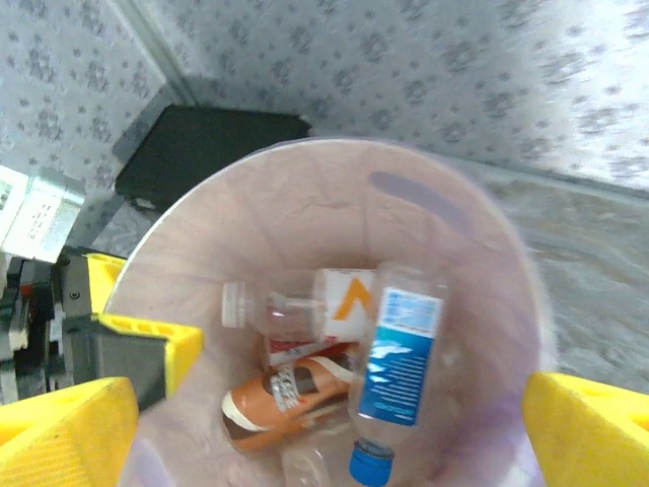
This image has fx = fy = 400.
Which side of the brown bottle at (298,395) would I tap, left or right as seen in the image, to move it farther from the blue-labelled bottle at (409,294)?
Right.
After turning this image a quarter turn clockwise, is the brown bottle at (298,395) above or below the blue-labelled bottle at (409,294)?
Above.
